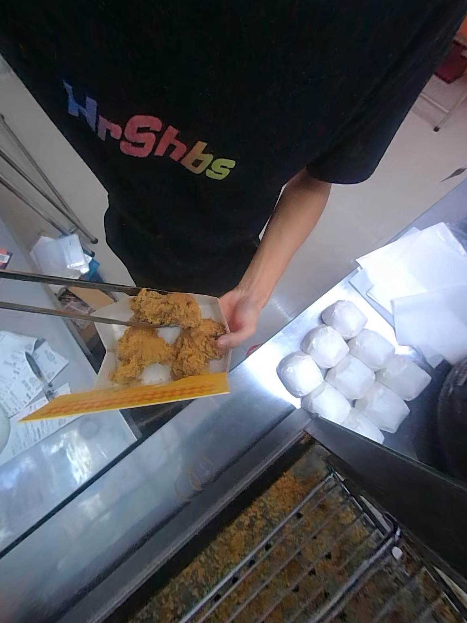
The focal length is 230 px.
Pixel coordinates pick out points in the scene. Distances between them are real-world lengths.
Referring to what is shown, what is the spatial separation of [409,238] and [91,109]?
0.737 meters

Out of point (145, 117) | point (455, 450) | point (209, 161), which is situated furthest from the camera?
point (455, 450)

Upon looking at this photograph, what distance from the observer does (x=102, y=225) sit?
2018 mm

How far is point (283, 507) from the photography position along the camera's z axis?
336 millimetres

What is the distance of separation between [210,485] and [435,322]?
24.24 inches

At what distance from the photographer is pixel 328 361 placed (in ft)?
1.589

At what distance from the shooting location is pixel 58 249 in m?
1.189

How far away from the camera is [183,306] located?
30.8 cm

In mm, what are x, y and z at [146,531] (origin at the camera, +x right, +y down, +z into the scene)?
(-184, 464, 480)

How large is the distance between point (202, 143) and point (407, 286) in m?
0.587

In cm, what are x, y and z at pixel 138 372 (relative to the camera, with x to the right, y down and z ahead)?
(-13.6, 8.7, 32.3)

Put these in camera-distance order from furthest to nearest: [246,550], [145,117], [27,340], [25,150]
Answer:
[25,150] → [27,340] → [246,550] → [145,117]

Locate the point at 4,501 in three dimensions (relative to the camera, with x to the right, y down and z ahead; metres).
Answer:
(-0.442, 0.366, 0.438)

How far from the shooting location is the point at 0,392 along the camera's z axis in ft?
1.604

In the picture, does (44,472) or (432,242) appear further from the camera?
(432,242)

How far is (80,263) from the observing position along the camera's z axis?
116.2 centimetres

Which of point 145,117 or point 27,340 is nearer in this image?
point 145,117

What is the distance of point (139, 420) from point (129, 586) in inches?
9.33

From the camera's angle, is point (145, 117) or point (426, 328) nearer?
point (145, 117)

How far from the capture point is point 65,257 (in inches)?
46.21

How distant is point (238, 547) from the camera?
12.83 inches

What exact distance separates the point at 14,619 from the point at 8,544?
0.182 m

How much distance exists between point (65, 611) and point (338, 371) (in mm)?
674
